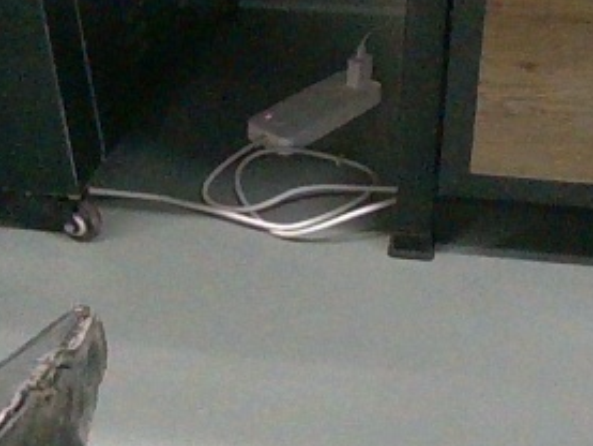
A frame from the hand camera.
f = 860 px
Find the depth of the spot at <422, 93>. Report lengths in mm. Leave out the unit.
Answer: 837
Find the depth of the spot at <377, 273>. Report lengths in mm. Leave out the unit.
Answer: 947
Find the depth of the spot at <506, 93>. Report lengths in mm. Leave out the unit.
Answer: 829
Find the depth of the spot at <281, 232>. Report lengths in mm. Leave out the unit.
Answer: 998
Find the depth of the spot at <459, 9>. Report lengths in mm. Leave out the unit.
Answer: 779
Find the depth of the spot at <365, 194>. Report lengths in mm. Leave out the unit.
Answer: 1029
